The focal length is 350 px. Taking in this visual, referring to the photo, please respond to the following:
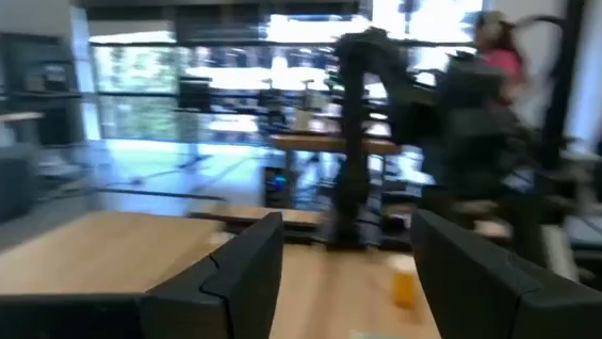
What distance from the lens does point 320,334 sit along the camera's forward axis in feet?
1.531

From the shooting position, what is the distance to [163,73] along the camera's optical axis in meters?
4.386

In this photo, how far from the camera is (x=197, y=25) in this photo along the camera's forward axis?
4.197m

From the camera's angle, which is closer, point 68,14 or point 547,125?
point 547,125

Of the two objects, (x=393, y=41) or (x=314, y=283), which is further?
(x=314, y=283)

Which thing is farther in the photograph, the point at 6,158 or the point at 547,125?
the point at 6,158

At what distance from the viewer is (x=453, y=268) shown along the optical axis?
0.253 feet

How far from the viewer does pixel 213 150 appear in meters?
4.450

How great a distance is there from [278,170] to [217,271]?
262.2 centimetres

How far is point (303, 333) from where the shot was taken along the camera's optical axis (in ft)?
1.533

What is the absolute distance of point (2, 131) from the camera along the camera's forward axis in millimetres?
3101

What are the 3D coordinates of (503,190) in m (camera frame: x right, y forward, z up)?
(0.189, 0.313, -0.019)

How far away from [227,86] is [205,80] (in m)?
0.278

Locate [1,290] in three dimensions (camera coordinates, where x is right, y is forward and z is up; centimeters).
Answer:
(-26.7, 31.8, -10.8)

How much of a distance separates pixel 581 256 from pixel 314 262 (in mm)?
499

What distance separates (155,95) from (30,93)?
4.191 feet

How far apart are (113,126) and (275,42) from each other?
2.465 m

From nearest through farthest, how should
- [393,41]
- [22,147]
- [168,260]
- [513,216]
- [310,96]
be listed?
[513,216]
[168,260]
[393,41]
[310,96]
[22,147]

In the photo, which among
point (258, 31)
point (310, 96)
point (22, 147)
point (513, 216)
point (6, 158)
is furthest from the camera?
point (258, 31)

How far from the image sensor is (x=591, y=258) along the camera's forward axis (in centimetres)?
61.3

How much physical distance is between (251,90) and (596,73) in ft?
11.794

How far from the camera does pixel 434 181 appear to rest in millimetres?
346

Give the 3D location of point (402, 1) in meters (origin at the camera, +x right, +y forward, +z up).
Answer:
(1.095, 3.655, 1.814)
